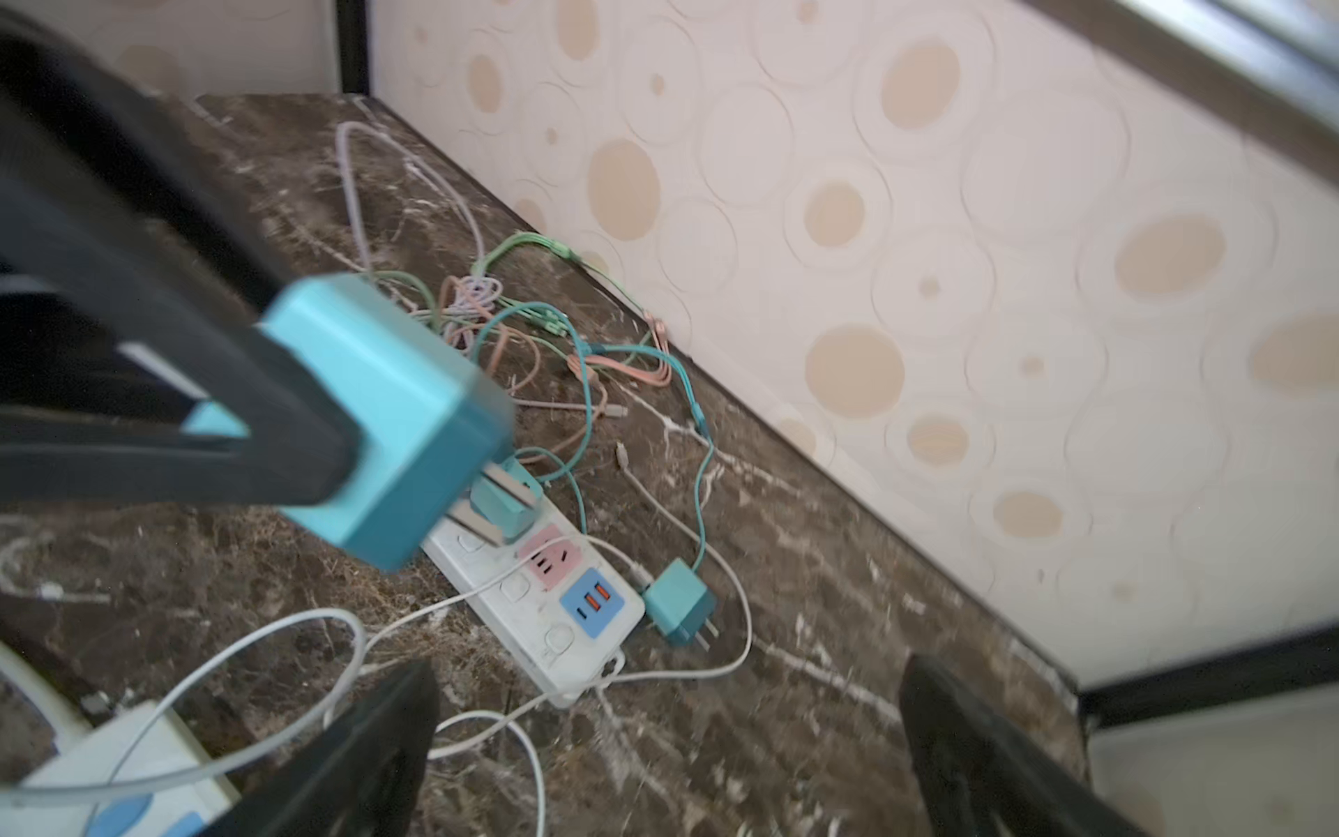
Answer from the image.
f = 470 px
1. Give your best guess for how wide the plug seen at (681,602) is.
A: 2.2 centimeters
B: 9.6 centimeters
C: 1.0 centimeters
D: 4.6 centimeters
D
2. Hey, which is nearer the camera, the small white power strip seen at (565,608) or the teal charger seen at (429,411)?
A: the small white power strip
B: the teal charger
B
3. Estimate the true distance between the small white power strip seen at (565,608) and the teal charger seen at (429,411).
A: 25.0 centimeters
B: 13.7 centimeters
A
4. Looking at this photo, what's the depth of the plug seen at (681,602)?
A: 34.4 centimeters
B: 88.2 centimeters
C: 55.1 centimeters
A
